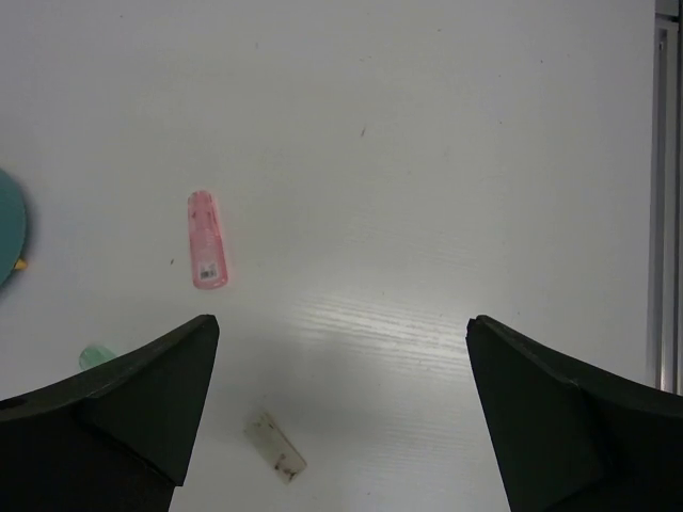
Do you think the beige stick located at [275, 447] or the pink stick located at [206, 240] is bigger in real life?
the pink stick
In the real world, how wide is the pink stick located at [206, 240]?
2.7 cm
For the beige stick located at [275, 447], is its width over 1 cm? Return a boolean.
true
